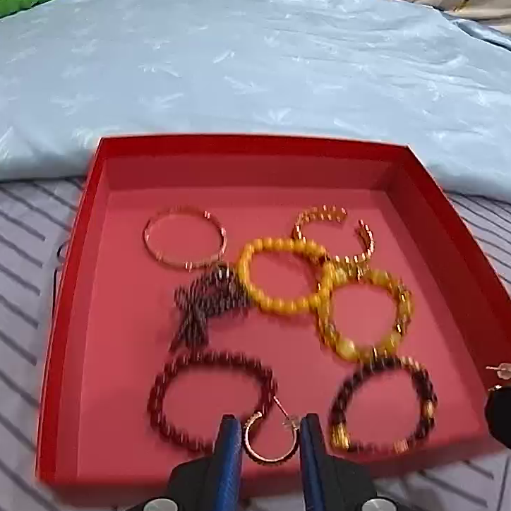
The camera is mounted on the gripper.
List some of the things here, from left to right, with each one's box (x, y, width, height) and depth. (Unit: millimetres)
1. dark red beaded bracelet: [148, 350, 129, 103], 229 mm
2. yellow beaded bracelet: [235, 238, 92, 77], 280 mm
3. thin gold bangle: [292, 205, 83, 61], 318 mm
4. yellow beaded bracelet: [315, 263, 98, 100], 264 mm
5. dark red beaded bracelet: [329, 355, 109, 100], 207 mm

